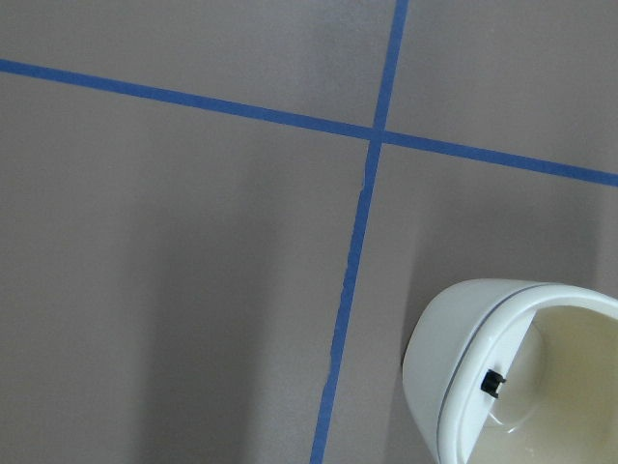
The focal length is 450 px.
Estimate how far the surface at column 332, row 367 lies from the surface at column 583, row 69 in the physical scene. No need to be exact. 0.32 meters
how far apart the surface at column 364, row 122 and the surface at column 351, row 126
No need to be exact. 0.01 meters
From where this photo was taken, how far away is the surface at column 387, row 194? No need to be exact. 0.36 meters
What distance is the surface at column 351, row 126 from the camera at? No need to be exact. 0.36 meters
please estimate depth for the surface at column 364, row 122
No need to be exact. 0.36 meters
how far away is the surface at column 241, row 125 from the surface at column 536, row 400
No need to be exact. 0.32 meters
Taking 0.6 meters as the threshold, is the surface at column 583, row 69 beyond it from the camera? nope
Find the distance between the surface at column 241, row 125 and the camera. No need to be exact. 0.36 meters
